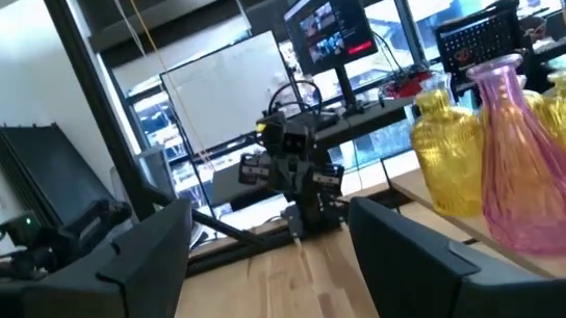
Query: What is the fingertip distance to the pink vase seen at <522, 154>, in inches?
Result: 9.6 inches.
Query: Looking at the gripper, is the amber-yellow vase seen at <446, 132> off to its left or its right?
Result: Right.
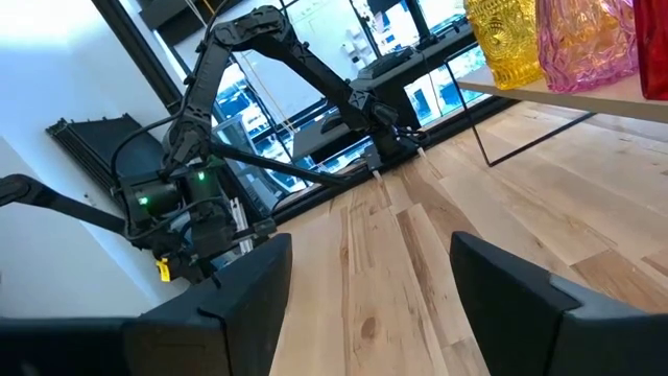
Query: What is the fingertip distance to the pink vase seen at <588, 48>, in inches?
Result: 8.8 inches.
Query: Looking at the gripper, is the amber-yellow vase seen at <502, 19> off to its left or its right?
Result: Right.
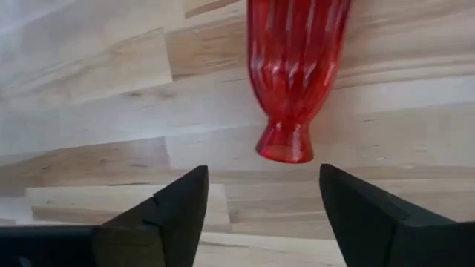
Query: What is the fingertip distance to the red vase seen at <295, 27>, in inches?
Result: 2.8 inches.
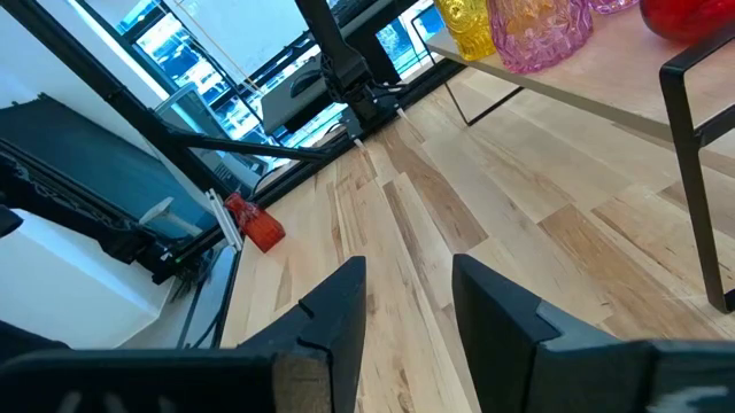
Query: What is the fingertip distance to the red vase seen at <682, 21>, in inches?
Result: 8.3 inches.
